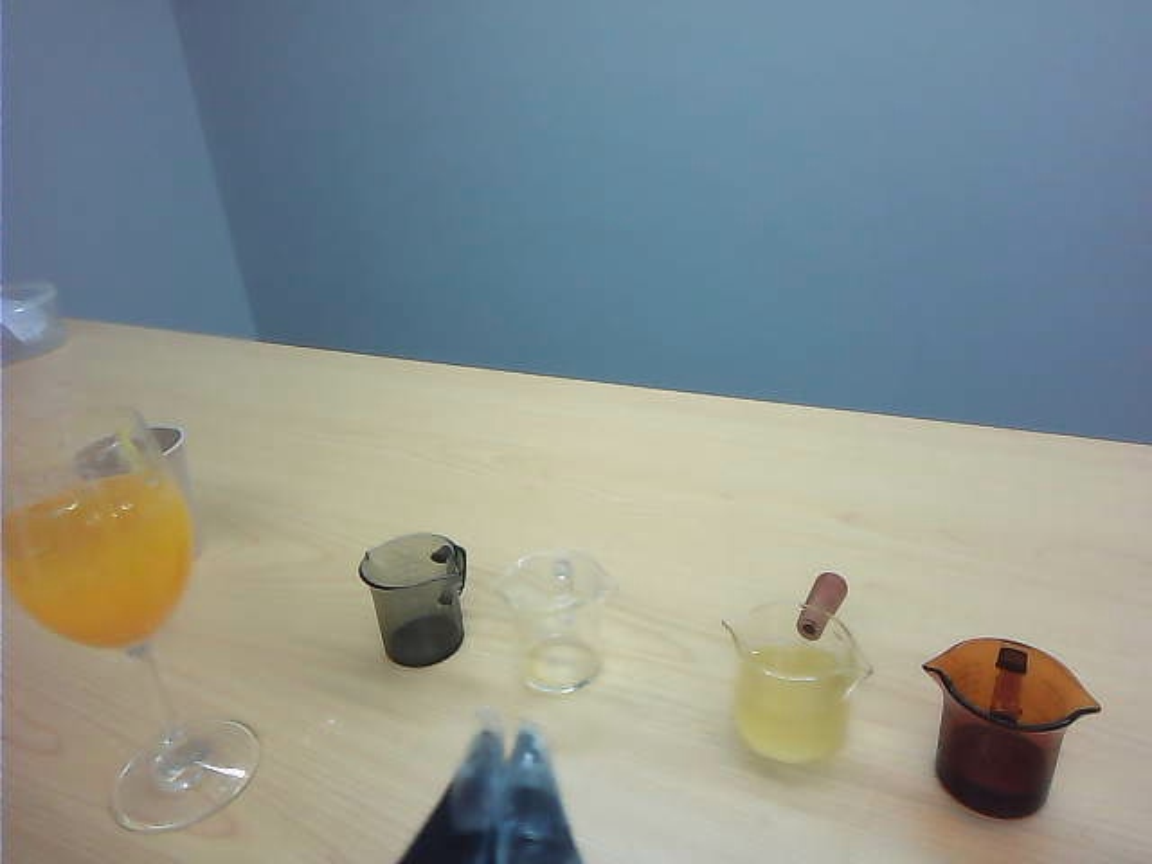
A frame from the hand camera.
Please state how far the measuring cup located at (798, 683) has to travel left/right, up/down and forward/back, in directions relative to the camera, to get to the orange juice located at (98, 557). Give it in mm. Count left and up and forward as positive. Answer: (310, 69, -48)
Is the measuring cup less than 130 mm in width? (Y/N) Answer: Y
